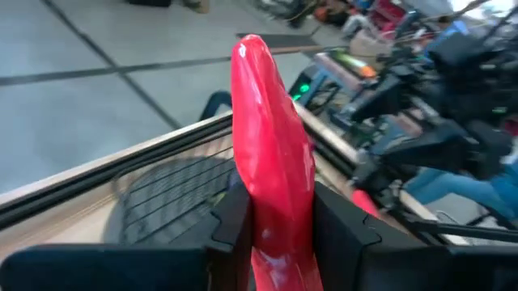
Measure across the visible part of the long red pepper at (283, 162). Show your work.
Real size ≈ 2.7 cm
Edges: (238, 170), (312, 158)
Size in the image = √((312 - 238)² + (170 - 158)²) = 75 px
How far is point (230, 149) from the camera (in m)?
0.565
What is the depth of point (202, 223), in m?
0.068
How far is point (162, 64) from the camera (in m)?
2.400
